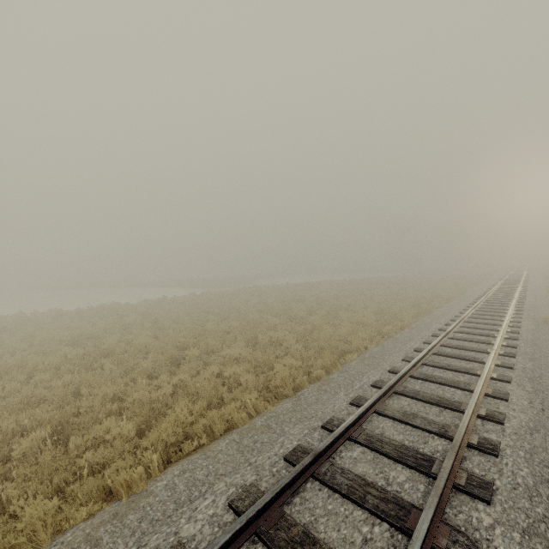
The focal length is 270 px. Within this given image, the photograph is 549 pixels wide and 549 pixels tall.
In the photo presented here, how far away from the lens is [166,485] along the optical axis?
13.6 ft

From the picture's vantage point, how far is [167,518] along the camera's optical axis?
11.8 feet

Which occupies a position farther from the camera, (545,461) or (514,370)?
(514,370)

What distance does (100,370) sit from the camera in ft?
32.4

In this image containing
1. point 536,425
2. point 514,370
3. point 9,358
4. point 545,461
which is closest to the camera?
point 545,461

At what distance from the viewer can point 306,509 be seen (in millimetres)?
3486

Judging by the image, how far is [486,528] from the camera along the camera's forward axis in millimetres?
3150

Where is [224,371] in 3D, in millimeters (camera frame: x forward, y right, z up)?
(9328, -1705, -3279)

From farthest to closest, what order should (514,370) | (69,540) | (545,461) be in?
(514,370) > (545,461) > (69,540)

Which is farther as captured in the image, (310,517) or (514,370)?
(514,370)

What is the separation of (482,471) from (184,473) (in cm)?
448

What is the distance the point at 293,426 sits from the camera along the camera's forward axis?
5473mm

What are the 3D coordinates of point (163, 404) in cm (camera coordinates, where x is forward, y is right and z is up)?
(722, -292, -342)

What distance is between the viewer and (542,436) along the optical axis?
486cm

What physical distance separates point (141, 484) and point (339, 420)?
3.45 m

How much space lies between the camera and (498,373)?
703cm

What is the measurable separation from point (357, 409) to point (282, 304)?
52.5 ft

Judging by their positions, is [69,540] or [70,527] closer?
[69,540]

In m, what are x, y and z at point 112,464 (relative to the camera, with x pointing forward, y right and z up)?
(4.84, -2.85, -3.35)

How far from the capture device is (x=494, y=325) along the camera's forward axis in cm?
1183
